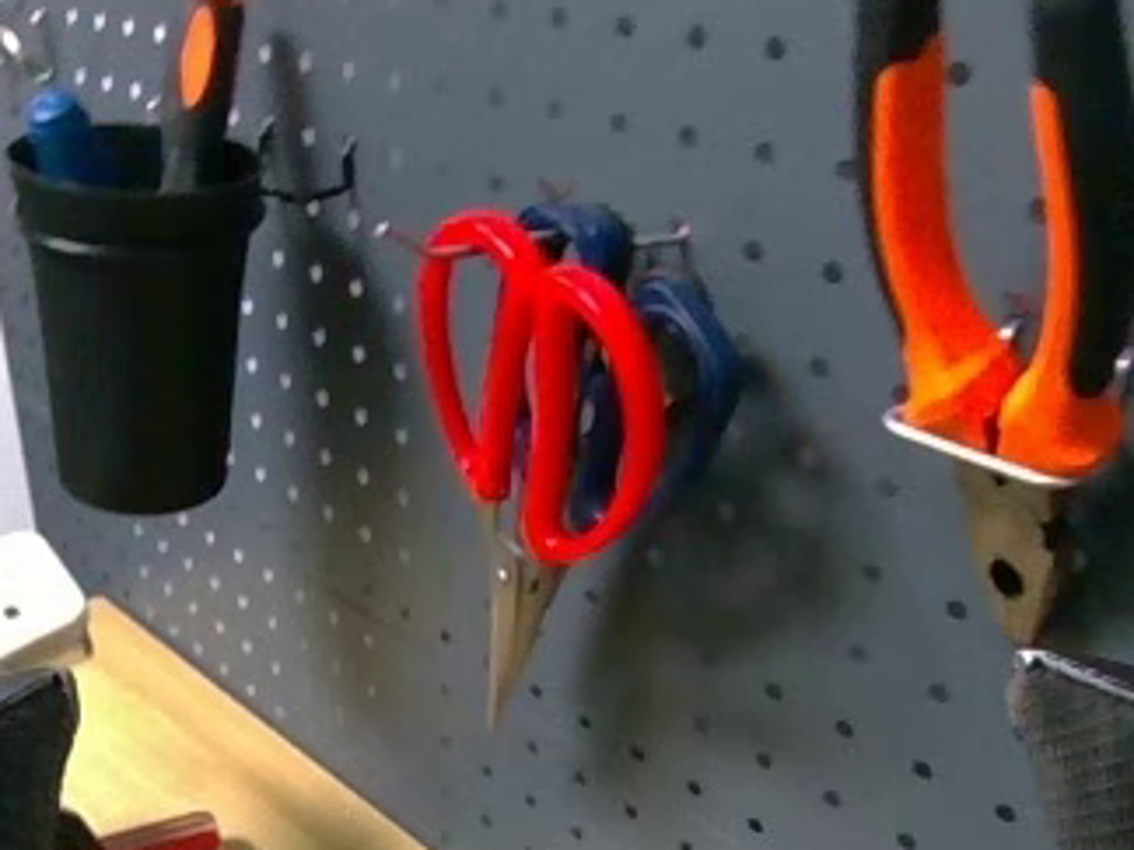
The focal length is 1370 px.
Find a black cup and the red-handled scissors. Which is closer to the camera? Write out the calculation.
Black cup: at (141, 271), depth ≈ 42.5 cm
Red-handled scissors: at (561, 309), depth ≈ 32.9 cm
Compare the depths: 32.9 < 42.5
Closer: red-handled scissors
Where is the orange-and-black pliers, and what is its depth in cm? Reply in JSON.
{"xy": [1044, 411], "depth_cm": 25.6}
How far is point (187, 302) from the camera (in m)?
0.436
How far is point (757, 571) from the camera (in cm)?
38.3
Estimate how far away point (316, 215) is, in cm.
48.2
